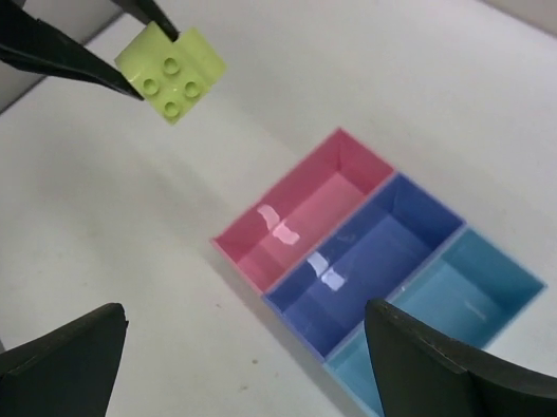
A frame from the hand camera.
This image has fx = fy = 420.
Sharing only one half of the picture, left or right, which half would mostly leave out the green brick at (170, 73)?
Answer:
right
Which way should the green brick at (170, 73) slide to reach the farther side edge of the photo, left or right?
Answer:
right
